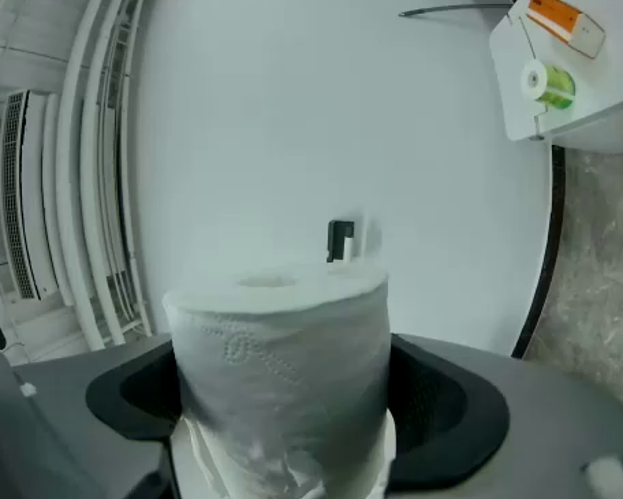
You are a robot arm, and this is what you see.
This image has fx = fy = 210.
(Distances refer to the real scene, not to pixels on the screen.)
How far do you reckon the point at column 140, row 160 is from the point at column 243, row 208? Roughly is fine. Approximately 88 centimetres
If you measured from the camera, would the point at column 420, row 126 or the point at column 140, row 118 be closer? The point at column 420, row 126
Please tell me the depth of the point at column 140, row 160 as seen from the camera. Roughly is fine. Approximately 100 centimetres
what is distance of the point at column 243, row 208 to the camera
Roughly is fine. Approximately 93 centimetres
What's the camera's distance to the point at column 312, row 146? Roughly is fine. Approximately 78 centimetres
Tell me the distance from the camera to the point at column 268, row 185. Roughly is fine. Approximately 87 centimetres
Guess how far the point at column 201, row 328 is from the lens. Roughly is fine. Approximately 5 centimetres
